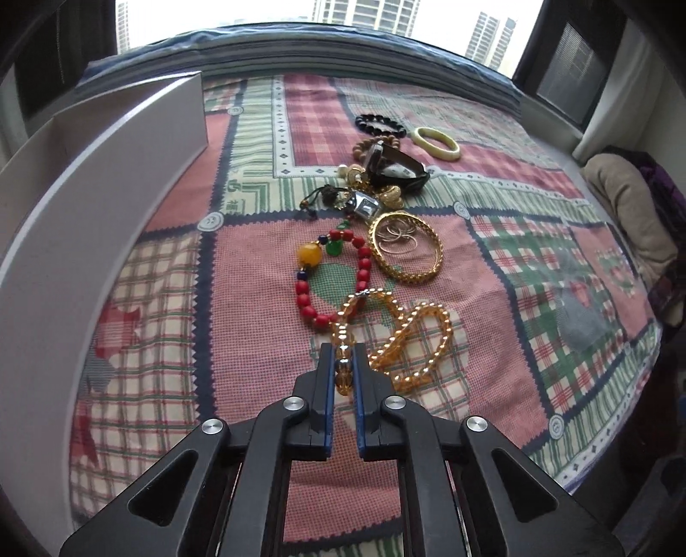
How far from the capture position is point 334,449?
5.07 inches

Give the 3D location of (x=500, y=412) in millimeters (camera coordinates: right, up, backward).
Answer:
(116, -93, -150)

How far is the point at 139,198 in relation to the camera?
0.552 ft

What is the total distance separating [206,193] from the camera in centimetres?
21.6

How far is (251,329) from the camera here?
0.160m

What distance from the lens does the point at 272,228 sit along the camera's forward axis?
20.4 cm

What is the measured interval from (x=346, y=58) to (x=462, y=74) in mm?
301

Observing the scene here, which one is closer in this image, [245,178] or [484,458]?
[484,458]

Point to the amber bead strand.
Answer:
[399, 339]

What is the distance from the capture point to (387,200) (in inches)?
9.14

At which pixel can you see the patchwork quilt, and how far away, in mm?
[257,334], 159 mm

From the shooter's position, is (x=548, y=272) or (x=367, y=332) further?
(x=548, y=272)

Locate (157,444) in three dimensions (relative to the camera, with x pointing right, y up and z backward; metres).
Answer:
(-0.108, -0.095, -0.106)

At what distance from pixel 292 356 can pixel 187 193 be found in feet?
0.609

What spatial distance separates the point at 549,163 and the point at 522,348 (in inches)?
21.46

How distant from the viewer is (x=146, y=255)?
6.82 inches

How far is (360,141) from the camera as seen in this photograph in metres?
0.302

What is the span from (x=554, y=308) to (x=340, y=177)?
0.261 metres

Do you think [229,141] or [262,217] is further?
[229,141]
